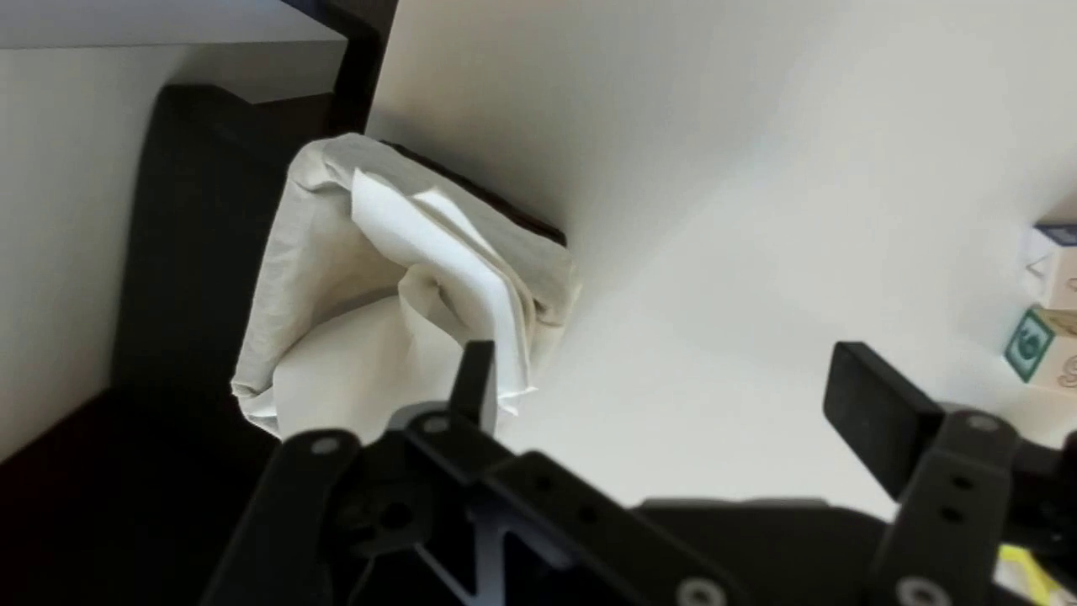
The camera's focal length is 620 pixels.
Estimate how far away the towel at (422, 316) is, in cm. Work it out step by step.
Actual size ≈ 15.0 cm
Edge pixels: (261, 268), (550, 355)
Size in pixels = √((550 - 261)² + (355 - 268)²) = 302 px
Depth = focal length · actual size / size in pixels = 620 · 15.0 / 302 = 30.8 cm
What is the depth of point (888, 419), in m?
0.13
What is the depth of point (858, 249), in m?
0.31
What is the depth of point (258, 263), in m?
0.75
